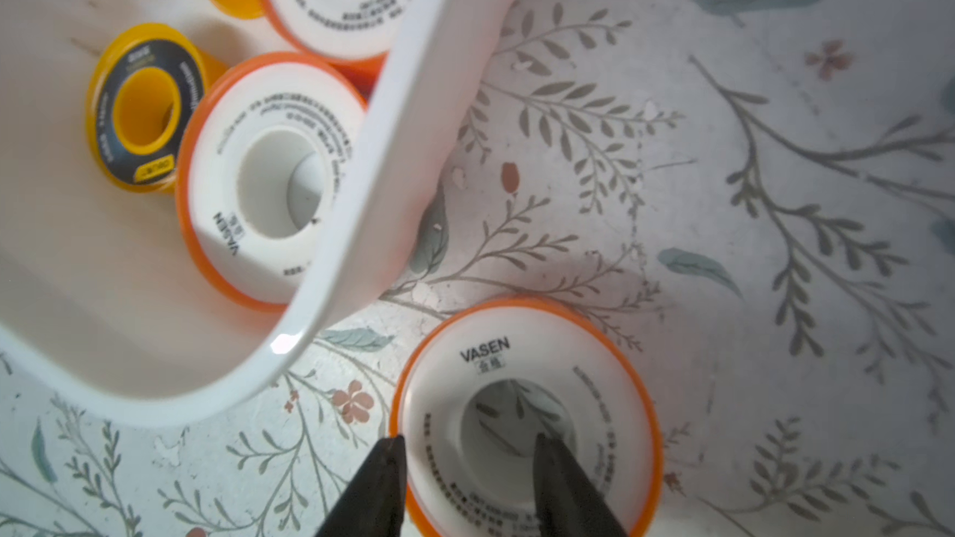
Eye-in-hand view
Must the jaws be moved left so they line up with the orange roll seen at (x=515, y=340)?
no
What distance along the pointing axis separates the jaws from the orange roll seen at (x=515, y=340)?
~0.014 m
From the hand camera, give the orange roll seen at (x=515, y=340)'s vertical offset from the gripper centerline.
up 0.025 m
